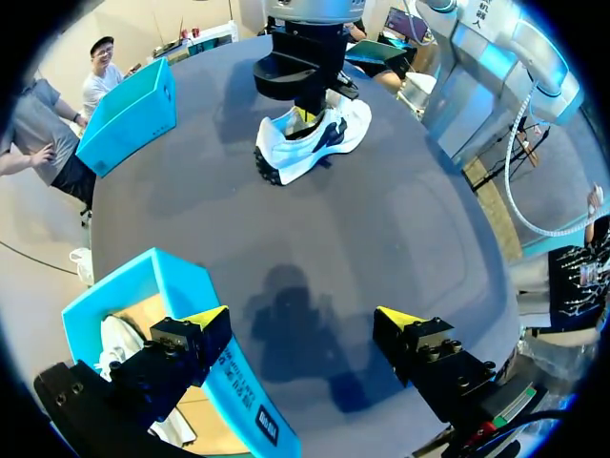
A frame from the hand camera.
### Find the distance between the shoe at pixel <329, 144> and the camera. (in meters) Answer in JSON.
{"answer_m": 0.349}

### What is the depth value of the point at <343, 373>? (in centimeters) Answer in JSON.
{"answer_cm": 26.6}

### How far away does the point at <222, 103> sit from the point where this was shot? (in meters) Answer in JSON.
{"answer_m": 0.441}

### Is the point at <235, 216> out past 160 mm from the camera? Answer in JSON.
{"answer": true}

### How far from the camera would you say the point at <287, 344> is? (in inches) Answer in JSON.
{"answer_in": 11.0}

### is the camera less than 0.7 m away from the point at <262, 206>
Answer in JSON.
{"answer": true}

